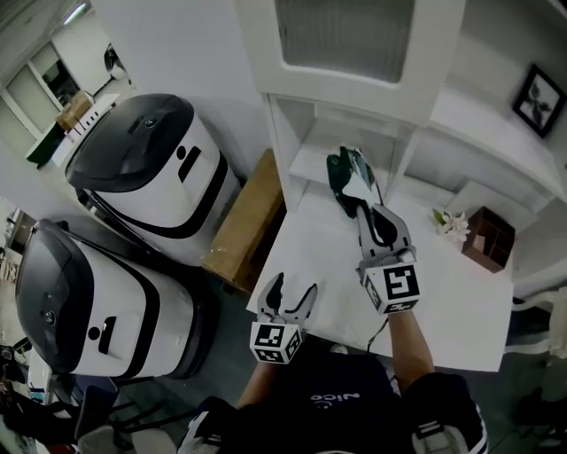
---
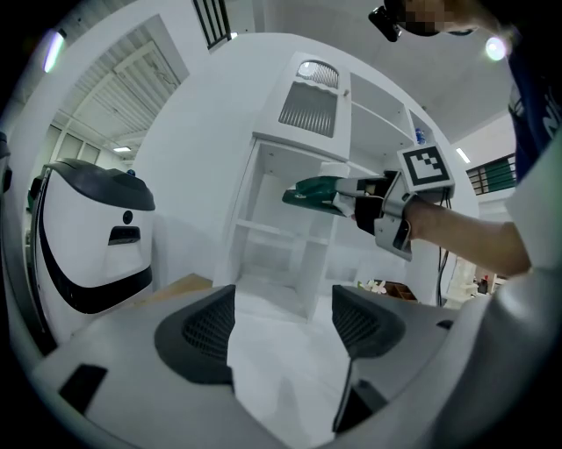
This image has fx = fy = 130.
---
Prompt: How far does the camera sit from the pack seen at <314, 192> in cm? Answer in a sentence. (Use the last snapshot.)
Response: I'd say 25.8 cm.

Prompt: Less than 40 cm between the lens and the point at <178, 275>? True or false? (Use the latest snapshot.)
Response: False

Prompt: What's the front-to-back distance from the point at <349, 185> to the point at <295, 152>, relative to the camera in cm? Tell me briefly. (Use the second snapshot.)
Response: Roughly 15.0 cm farther from the camera.

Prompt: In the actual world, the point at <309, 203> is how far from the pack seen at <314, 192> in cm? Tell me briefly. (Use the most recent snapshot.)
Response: Roughly 2.6 cm in a straight line.

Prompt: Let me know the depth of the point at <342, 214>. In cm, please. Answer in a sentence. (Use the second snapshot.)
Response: The depth is 25.0 cm.

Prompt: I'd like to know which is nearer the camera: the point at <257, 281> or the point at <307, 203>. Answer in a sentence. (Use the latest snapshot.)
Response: I'd say the point at <307, 203>.

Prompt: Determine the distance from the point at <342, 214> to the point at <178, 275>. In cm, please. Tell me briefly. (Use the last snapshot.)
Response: Roughly 86.0 cm in a straight line.

